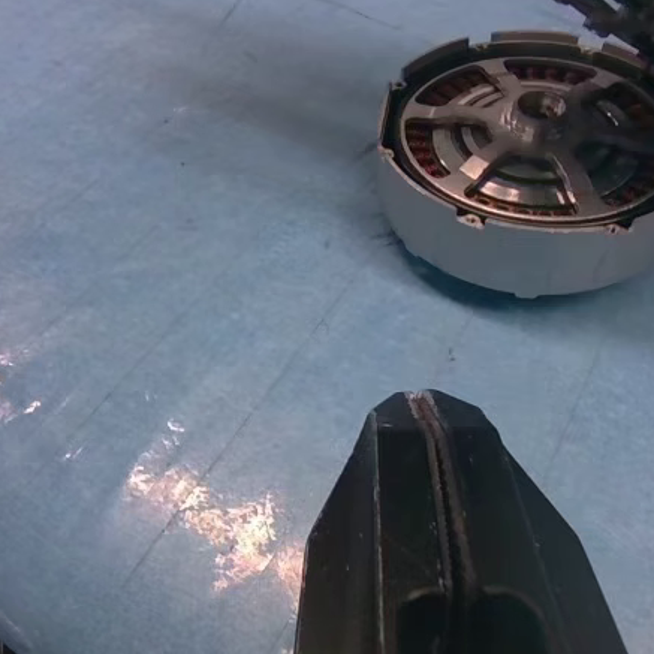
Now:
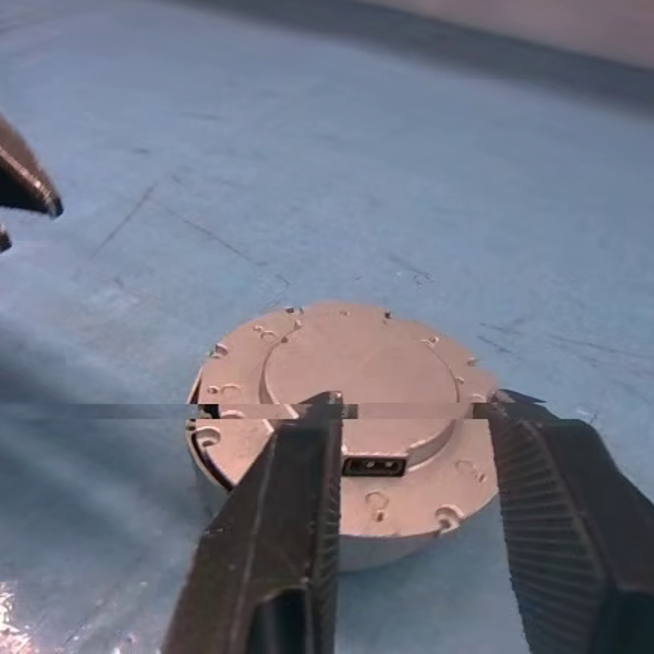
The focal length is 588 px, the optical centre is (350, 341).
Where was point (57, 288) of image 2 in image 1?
[186, 66]
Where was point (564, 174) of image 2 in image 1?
out of view
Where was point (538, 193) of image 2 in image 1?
out of view
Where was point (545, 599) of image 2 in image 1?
on the gripper
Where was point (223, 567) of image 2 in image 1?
on the gripper
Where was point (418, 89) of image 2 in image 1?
out of view
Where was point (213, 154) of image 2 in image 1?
out of view
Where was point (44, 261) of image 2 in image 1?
[164, 42]
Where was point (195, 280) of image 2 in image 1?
[330, 49]
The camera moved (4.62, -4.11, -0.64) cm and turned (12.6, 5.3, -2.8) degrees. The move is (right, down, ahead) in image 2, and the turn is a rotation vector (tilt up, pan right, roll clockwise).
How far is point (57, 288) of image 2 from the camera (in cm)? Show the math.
Match in image 1: (186, 66)
Lens distortion: small
Without the rotation = (186, 66) rotated by (-12.6, -5.3, 2.8) degrees = (150, 197)
Parallax in x = 150 - 57 = 93 px
Pixels from centre = 150 - 350 = -200 px
Depth = (focal length * move right - pixels from centre * move ahead) / parallax = (588 * 4.62 - (-200) * (-0.64)) / 93 = (2716.56 - 128) / 93 = 2588.56 / 93 = 27.8 cm
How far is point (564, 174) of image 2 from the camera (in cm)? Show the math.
Match in image 1: out of view, so can't triangulate
Depth by eye: about 38.5 cm
